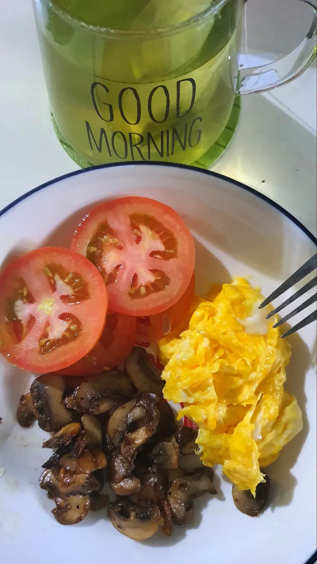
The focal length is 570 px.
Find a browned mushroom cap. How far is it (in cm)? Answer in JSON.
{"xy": [99, 392], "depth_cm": 29.8}
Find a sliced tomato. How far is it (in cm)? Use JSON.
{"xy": [138, 254], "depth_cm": 30.4}
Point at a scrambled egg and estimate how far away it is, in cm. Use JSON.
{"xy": [233, 383], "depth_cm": 30.0}
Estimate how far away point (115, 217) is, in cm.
30.4
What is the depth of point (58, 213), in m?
0.307
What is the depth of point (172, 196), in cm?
31.4
